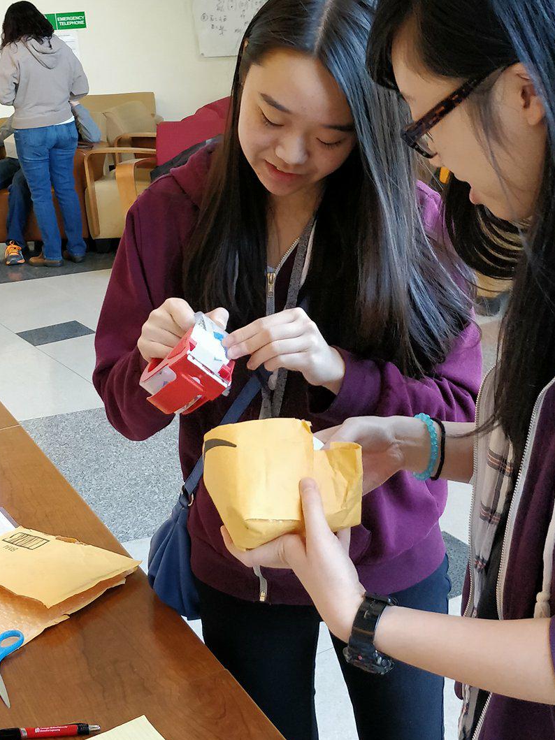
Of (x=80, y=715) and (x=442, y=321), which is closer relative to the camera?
(x=80, y=715)

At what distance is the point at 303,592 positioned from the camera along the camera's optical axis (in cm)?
135

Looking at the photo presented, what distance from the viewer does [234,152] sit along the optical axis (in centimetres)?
137

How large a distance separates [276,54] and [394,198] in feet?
0.76

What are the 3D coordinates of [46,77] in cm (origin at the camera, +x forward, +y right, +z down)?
(671, -146, -185)

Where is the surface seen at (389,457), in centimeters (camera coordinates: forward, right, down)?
(116, 12, 9)

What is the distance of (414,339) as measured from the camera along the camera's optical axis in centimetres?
137

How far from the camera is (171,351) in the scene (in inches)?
46.5

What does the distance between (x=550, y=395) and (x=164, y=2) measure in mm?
8005

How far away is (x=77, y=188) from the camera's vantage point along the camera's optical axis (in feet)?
23.8

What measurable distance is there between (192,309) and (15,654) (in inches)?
17.7

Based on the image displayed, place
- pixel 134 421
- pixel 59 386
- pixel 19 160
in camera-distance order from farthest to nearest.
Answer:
pixel 19 160 > pixel 59 386 > pixel 134 421

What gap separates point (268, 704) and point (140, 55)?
7584mm

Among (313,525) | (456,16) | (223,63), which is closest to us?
(456,16)

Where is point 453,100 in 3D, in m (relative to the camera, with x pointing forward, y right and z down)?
(0.80, 0.14, -0.21)

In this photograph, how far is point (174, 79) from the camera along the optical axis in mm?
8423

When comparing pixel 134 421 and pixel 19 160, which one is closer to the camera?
pixel 134 421

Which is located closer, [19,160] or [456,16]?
[456,16]

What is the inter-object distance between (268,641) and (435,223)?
0.59m

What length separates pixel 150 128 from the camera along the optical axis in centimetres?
804

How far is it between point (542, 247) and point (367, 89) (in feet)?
1.71

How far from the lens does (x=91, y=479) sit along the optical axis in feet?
11.2

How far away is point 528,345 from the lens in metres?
0.87
